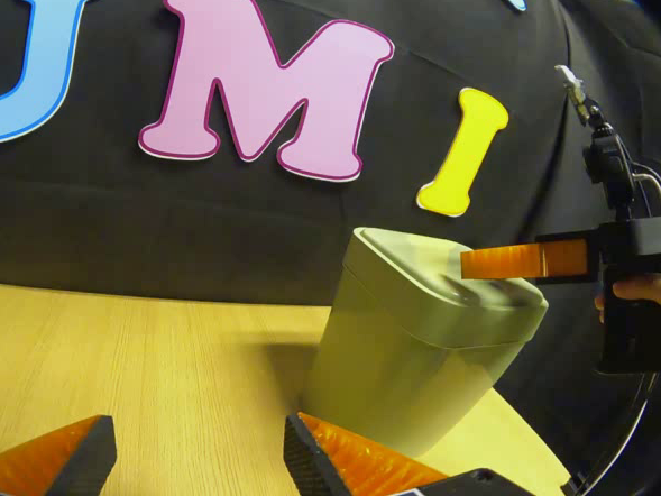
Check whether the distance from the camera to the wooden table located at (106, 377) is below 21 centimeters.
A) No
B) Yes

A) No

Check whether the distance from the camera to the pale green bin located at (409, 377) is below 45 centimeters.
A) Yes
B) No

A) Yes

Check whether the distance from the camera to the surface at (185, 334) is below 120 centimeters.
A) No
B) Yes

B) Yes

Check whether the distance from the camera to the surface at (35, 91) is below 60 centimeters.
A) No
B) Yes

B) Yes

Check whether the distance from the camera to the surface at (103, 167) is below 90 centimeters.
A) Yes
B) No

A) Yes

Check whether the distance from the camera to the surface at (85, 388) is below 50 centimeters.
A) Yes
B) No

A) Yes

